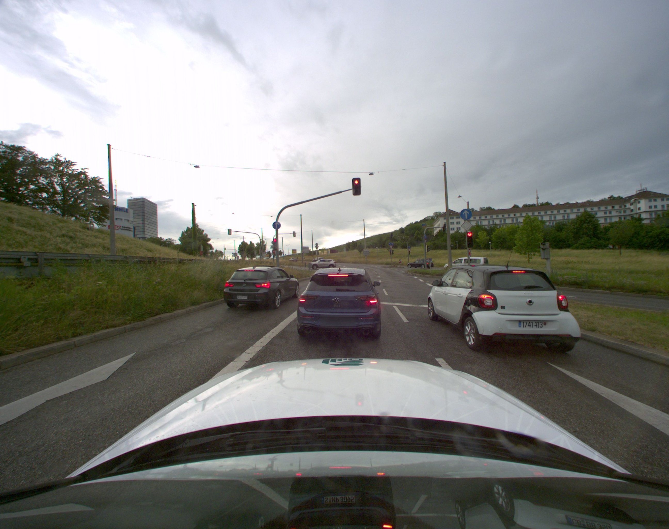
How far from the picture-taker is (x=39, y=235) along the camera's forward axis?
2141 cm

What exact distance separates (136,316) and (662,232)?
85842mm

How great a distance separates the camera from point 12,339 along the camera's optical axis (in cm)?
410

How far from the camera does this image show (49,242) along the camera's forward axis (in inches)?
846

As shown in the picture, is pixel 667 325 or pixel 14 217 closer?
pixel 667 325

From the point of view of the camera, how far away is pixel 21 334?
13.8 feet

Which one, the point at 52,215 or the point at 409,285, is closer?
the point at 409,285

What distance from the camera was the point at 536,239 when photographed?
120 ft

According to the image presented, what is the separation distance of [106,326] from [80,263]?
12.3ft

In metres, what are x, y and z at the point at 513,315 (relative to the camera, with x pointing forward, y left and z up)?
(4.16, -2.90, -0.86)

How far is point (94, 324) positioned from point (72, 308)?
548 mm

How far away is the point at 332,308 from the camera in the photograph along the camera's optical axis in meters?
4.86

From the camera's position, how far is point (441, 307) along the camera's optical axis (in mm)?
6109

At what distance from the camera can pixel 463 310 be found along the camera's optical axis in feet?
15.6

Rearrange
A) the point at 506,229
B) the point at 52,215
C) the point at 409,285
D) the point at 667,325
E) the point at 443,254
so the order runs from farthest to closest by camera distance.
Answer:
the point at 506,229 → the point at 443,254 → the point at 52,215 → the point at 409,285 → the point at 667,325

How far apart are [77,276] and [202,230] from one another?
7433 cm

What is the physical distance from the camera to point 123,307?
246 inches

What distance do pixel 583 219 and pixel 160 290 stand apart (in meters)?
98.5

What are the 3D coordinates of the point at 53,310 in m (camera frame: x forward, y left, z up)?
(4.97, 5.67, -0.94)

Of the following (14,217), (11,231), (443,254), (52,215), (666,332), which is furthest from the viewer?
(443,254)

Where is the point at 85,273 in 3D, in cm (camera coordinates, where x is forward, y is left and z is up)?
(685, 694, -27)

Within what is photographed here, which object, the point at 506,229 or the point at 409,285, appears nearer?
the point at 409,285

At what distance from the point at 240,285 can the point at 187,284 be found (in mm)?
2528
